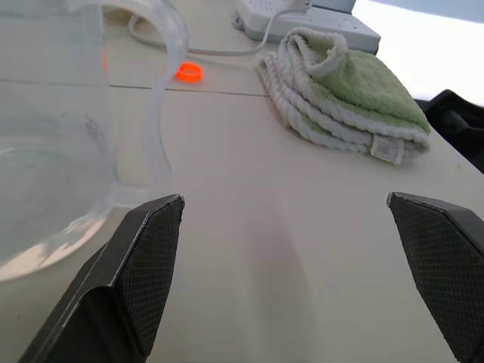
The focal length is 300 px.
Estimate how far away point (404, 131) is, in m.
0.23
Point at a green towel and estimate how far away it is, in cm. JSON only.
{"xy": [336, 94], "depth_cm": 23.0}
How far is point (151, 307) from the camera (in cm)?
7.0
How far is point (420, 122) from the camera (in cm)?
24.5
